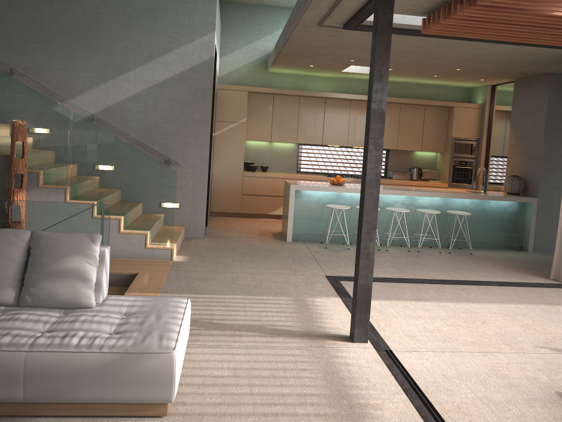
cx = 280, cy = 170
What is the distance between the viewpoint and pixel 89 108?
7157 millimetres

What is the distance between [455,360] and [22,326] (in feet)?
10.0

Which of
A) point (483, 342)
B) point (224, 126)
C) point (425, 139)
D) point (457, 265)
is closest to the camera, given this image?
point (483, 342)

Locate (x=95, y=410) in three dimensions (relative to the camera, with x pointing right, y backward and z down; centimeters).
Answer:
(-102, -267, 132)

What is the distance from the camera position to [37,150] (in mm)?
5855

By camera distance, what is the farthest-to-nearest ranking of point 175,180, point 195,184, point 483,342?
point 195,184
point 175,180
point 483,342

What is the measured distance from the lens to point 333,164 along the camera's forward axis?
10.5 metres

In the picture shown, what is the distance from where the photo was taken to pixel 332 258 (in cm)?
670

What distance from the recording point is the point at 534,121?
8208 mm

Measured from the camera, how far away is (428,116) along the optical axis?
10.0 meters

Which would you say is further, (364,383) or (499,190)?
(499,190)

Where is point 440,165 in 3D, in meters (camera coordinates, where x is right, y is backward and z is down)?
(3.40, -10.35, -0.10)

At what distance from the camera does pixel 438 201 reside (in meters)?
8.00

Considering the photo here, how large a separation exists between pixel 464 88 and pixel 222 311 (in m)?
8.16

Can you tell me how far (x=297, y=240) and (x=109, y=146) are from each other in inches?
127

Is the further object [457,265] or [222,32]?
[222,32]

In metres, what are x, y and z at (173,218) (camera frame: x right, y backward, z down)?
(-1.35, -6.08, 0.60)

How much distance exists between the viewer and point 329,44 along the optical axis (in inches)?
267

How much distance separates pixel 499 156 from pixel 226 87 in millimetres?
6235

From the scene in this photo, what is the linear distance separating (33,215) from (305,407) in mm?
2556

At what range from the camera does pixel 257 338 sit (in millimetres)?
3875

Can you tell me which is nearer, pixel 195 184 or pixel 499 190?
pixel 195 184

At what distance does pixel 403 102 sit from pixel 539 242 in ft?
11.7
